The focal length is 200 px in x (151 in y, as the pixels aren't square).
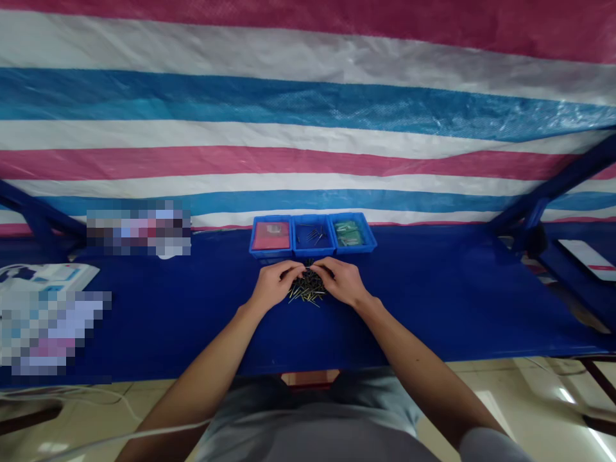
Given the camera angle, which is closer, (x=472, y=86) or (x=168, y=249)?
(x=472, y=86)

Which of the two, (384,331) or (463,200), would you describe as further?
(463,200)

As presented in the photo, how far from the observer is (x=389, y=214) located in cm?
53.4

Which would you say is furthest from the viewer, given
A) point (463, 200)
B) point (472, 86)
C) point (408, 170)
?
point (463, 200)

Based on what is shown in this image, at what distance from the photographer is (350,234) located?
506 mm

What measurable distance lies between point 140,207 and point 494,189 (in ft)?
2.579

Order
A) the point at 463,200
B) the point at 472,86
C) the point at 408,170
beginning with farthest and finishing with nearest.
1. the point at 463,200
2. the point at 408,170
3. the point at 472,86

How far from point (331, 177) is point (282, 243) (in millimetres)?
233

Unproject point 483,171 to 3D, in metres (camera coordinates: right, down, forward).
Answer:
(0.388, -0.174, 0.424)

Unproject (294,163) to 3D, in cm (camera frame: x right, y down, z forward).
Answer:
(-2.8, -18.9, 42.7)

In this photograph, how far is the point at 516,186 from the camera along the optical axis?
0.430m

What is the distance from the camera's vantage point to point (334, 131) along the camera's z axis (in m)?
0.354

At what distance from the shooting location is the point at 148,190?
44.4 cm

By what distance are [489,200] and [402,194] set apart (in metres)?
0.211

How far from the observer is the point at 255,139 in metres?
0.384

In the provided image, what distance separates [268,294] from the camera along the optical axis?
36.8cm

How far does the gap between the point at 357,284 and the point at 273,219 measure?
0.994ft

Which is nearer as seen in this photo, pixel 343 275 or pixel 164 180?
pixel 343 275

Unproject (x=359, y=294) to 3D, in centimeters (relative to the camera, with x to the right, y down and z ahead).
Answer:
(9.4, 15.3, 36.2)

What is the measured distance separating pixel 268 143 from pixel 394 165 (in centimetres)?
25.8

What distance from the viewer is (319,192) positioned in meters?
0.503

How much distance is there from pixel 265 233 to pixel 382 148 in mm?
342

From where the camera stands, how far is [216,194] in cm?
48.8
